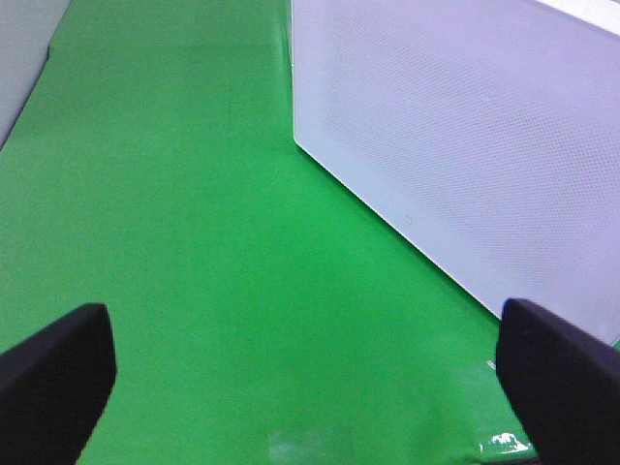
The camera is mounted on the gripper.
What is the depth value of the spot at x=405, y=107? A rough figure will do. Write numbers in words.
thirty-seven centimetres

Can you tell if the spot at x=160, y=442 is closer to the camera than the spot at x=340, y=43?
yes

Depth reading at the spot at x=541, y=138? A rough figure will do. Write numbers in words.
twenty-eight centimetres

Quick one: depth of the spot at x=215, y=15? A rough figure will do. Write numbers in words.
seventy-nine centimetres

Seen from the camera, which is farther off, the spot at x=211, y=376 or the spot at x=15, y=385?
the spot at x=211, y=376

